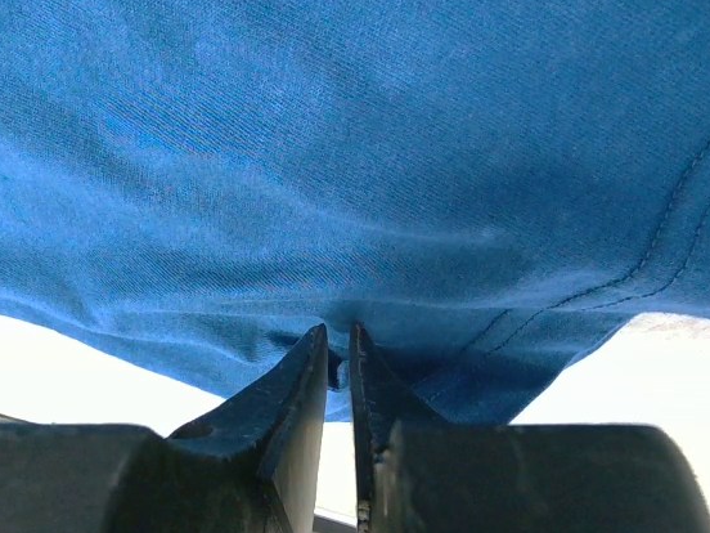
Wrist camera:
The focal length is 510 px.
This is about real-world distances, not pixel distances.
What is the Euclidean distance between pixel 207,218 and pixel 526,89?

about 79 mm

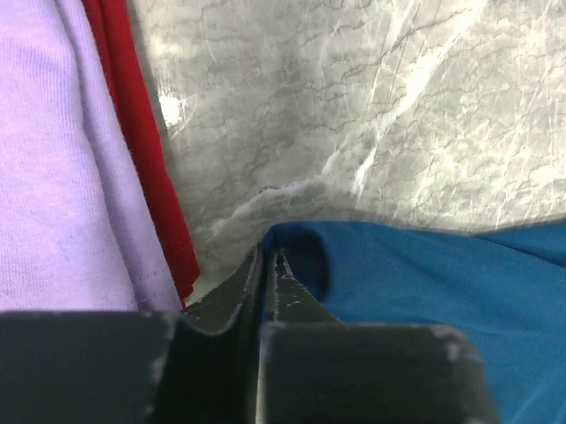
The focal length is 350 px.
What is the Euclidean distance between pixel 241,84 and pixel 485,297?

about 162 mm

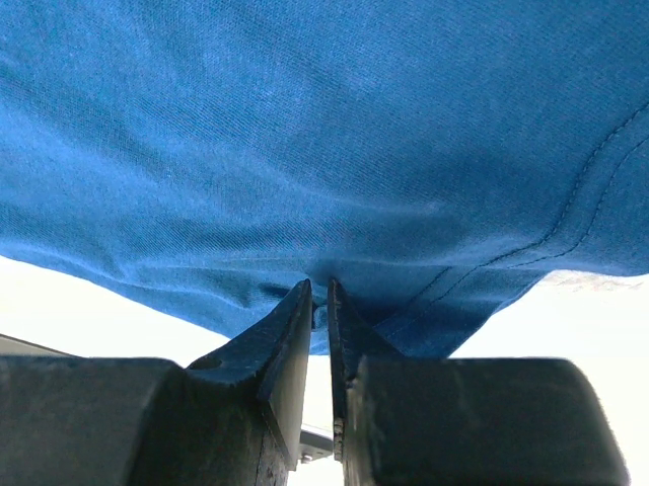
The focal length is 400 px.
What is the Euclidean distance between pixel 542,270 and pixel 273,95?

about 92 mm

